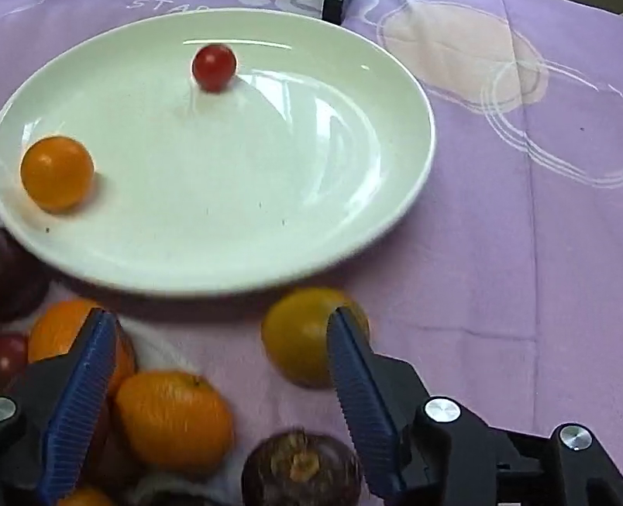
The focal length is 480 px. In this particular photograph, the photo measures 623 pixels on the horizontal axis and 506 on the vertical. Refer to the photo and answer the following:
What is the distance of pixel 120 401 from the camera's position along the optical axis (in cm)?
14.9

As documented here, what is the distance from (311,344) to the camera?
175 millimetres

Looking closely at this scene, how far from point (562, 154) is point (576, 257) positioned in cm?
8.7

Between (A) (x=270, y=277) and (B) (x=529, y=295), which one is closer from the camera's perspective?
(A) (x=270, y=277)

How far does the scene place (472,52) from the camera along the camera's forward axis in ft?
1.18

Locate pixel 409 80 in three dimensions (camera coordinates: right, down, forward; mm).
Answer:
(62, -101, 272)

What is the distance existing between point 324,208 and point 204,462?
137mm

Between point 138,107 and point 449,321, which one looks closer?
point 449,321

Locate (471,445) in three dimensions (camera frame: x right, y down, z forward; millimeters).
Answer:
(29, 33, 75)

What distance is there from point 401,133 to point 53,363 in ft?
0.73

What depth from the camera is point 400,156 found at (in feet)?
0.82

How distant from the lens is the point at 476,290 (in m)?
0.23

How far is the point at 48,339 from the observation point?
0.502ft

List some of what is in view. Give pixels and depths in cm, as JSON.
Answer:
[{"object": "small red tomato", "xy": [215, 67], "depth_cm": 28.6}, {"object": "orange fruit", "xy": [56, 173], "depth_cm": 20.6}, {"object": "yellow-orange fruit", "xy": [302, 336], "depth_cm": 17.6}, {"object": "white plate", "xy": [337, 166], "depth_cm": 26.0}]

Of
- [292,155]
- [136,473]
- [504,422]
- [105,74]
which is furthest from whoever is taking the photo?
[105,74]

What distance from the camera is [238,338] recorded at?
200 millimetres

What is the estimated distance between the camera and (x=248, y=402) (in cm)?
18.3

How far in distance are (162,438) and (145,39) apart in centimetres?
28.5
